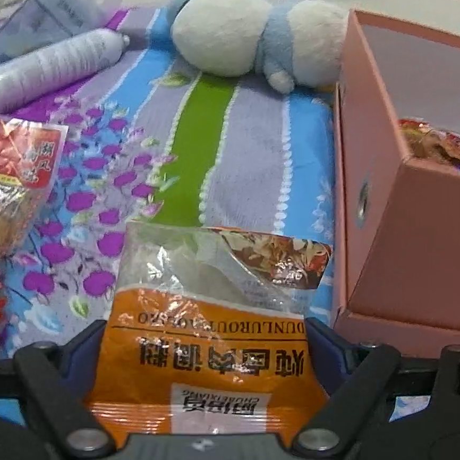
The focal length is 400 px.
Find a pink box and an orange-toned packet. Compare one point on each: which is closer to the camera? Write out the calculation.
Pink box: pixel (447, 256), depth: about 14.3 cm
Orange-toned packet: pixel (205, 343), depth: about 12.2 cm
Compare the depths: 12.2 < 14.3
Answer: orange-toned packet
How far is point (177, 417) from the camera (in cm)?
11.3
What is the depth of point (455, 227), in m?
0.133
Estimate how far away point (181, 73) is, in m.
0.461
